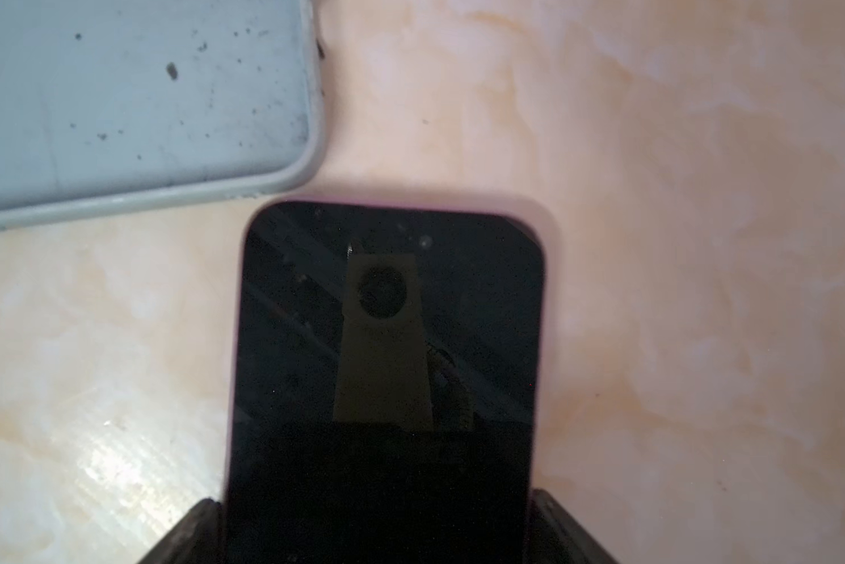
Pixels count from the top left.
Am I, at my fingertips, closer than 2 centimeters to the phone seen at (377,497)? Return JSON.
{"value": true}
